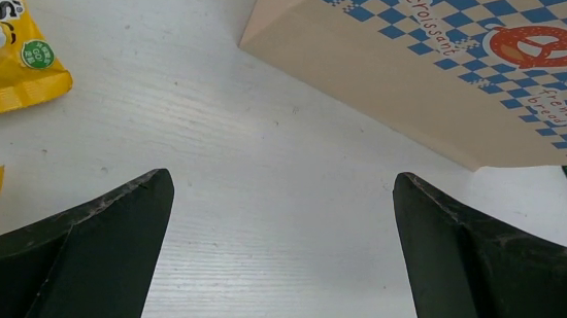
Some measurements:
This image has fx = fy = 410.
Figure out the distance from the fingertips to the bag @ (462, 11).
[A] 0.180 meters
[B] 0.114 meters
[B] 0.114 meters
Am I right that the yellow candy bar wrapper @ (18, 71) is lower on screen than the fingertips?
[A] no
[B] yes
[A] no
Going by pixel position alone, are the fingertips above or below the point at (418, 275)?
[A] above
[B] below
[A] above
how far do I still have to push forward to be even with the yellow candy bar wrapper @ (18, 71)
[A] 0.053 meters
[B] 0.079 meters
[B] 0.079 meters
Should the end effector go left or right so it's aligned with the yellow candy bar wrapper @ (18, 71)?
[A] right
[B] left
[B] left
